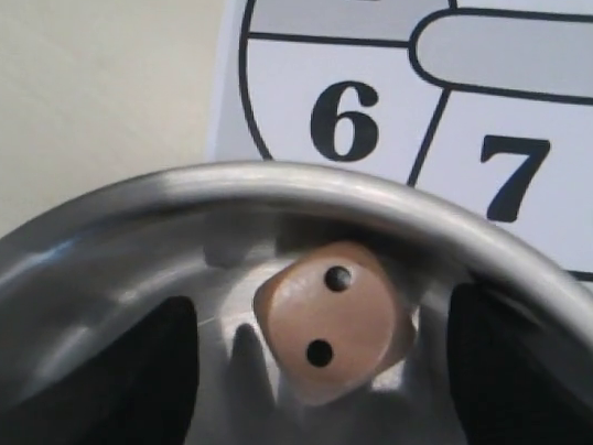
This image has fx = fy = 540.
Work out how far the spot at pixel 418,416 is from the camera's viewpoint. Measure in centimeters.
14.0
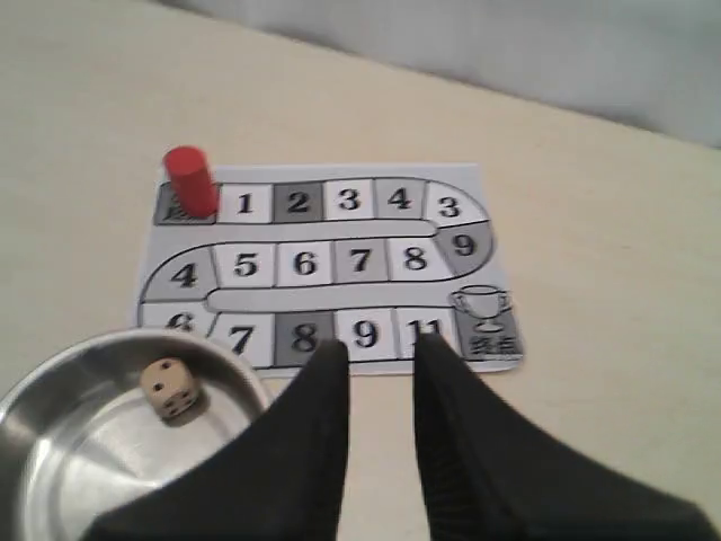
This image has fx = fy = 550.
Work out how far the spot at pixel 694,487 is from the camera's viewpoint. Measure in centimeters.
36.4
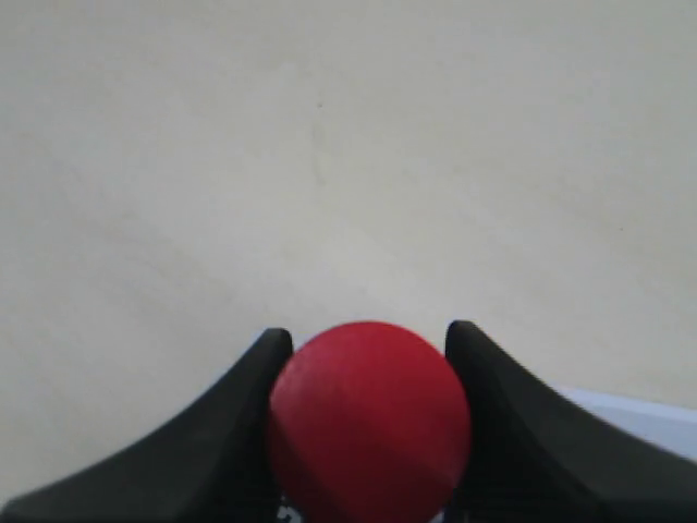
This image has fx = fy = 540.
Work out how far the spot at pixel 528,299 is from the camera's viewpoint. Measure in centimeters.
18.7
